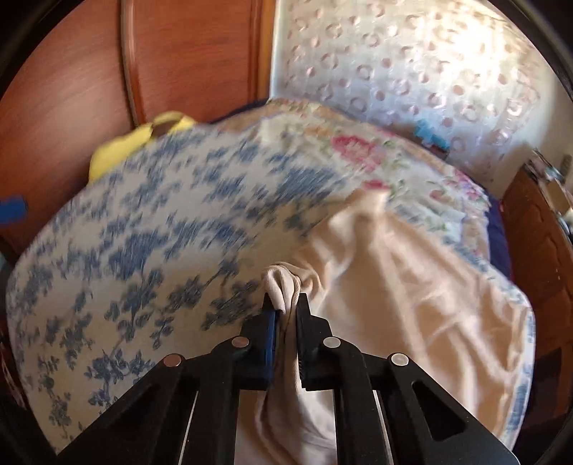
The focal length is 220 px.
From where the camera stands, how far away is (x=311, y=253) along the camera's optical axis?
0.608ft

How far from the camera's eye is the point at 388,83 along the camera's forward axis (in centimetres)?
126.7

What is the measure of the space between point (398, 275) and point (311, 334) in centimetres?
14.6

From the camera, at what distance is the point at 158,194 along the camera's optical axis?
0.245m

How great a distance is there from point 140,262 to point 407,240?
280mm

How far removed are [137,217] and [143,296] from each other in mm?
107

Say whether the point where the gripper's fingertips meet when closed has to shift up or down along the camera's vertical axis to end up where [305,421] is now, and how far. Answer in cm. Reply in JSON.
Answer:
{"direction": "down", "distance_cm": 6.7}

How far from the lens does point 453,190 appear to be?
80.5 cm

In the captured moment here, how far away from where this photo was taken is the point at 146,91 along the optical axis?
549mm

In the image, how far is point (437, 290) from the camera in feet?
0.605

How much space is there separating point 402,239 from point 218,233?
0.636ft

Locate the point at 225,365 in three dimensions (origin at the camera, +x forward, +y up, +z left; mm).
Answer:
(64, -40, 19)

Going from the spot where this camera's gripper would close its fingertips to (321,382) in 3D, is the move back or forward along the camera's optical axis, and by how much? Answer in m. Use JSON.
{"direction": "back", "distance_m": 0.065}

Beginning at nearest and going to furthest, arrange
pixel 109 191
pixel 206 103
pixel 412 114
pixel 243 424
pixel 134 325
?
pixel 243 424 → pixel 134 325 → pixel 109 191 → pixel 206 103 → pixel 412 114

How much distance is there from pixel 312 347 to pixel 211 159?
29.2 cm

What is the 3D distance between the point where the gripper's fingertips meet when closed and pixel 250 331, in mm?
46

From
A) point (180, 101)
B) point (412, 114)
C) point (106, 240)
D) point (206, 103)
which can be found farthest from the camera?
point (412, 114)

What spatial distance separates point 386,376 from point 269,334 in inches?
1.89

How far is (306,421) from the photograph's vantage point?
9.8 cm

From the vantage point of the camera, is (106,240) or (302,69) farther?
(302,69)

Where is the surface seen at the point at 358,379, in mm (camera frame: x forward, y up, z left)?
(56, -42, -23)

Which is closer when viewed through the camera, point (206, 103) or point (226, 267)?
point (226, 267)

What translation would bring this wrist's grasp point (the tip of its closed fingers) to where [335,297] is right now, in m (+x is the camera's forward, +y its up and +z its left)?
(0.048, -0.008, -0.041)

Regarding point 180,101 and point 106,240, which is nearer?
point 106,240

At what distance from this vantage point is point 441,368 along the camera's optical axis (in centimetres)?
13.7

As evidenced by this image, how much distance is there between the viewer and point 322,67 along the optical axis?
4.727 feet

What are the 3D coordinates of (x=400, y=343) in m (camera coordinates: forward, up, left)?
(0.148, -0.081, -0.094)
